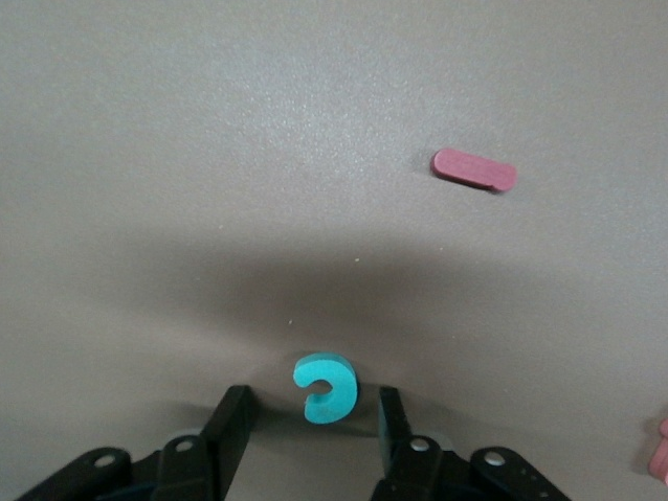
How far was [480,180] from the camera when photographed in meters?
0.136

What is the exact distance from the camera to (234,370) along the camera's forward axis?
0.152 m

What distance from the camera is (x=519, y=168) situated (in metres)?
0.142

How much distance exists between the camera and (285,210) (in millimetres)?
145

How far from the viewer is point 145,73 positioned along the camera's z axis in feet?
0.459

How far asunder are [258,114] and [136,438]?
0.131m

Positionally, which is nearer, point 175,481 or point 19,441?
point 175,481

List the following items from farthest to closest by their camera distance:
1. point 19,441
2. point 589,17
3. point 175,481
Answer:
point 19,441 > point 589,17 > point 175,481

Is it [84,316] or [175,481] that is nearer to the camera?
[175,481]

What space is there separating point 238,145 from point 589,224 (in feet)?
0.421

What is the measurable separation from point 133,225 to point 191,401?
0.228 ft

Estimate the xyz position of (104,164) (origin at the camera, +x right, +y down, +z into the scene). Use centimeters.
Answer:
(-8.1, -3.0, 14.4)

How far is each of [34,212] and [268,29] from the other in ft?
0.348

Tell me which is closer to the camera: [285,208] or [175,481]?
[175,481]

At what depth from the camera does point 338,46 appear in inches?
5.43

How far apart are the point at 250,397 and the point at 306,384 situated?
24 mm

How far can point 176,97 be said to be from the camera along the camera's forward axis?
14.1cm

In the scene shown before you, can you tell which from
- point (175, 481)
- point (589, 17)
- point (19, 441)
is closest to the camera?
point (175, 481)

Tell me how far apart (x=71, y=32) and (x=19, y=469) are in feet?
0.540

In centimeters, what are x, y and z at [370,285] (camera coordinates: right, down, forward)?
(1.3, 1.3, 14.8)

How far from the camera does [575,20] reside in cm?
13.6

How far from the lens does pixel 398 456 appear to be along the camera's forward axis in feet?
0.356

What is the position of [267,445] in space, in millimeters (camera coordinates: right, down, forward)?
(-26, 76, 156)
